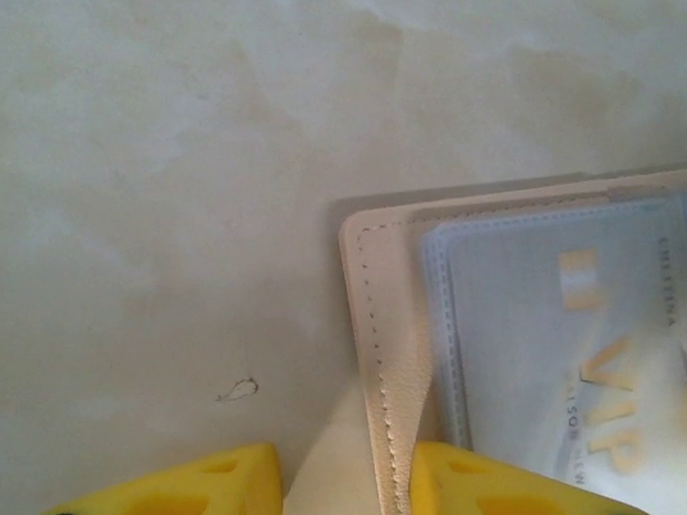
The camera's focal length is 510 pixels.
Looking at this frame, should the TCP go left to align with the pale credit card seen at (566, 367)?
no

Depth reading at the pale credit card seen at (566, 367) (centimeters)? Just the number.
9.6

